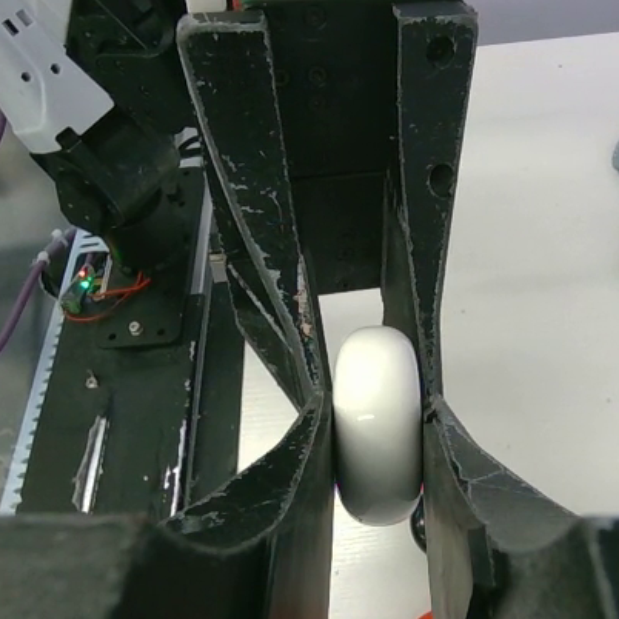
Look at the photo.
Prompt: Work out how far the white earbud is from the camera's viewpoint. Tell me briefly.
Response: Maybe 13.3 cm.

